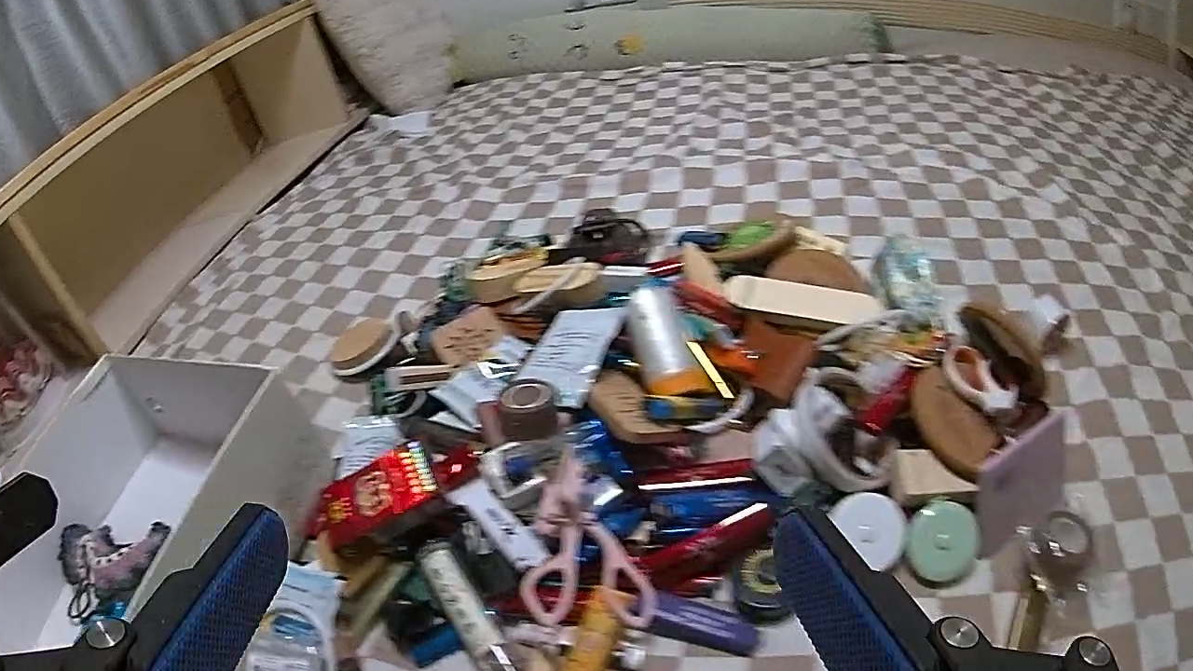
For the box at (179,442), the stationary target, which direction must the tape roll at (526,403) be moved horizontally in the image?
left
If the gripper fingers can only open to 2.7cm, is the tape roll narrow enough to fit between them? Reply YES or NO.
NO
